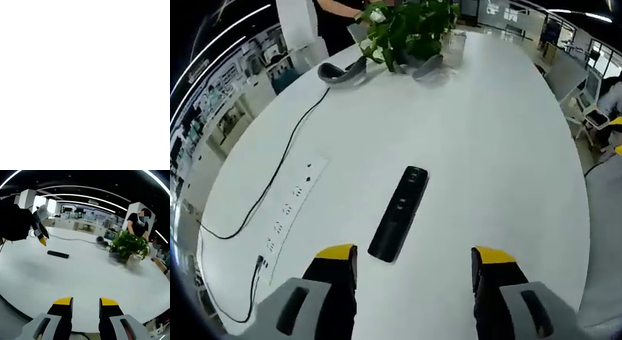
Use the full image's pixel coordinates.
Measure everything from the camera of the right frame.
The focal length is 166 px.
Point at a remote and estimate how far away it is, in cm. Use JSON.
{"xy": [398, 214], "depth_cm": 22.6}
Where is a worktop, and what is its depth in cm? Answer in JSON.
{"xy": [494, 143], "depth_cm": 30.5}
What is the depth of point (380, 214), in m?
0.237
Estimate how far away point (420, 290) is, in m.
0.172
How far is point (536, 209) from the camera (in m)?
0.221
